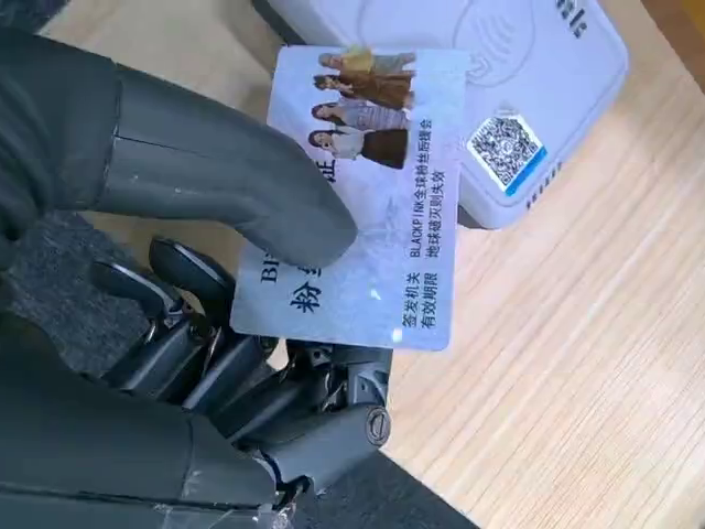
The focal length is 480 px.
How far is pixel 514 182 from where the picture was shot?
17.5 cm

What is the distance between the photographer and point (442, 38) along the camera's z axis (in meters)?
0.157

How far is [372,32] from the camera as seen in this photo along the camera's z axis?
5.89 inches

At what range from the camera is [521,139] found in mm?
172

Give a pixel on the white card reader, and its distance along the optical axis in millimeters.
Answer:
(481, 66), 163 millimeters

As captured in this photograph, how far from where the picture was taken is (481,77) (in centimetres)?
16.3

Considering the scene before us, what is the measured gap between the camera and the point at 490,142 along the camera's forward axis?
168 millimetres

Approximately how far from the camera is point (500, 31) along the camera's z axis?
6.41 inches

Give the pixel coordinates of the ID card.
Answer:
[365, 187]

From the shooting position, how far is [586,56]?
177mm
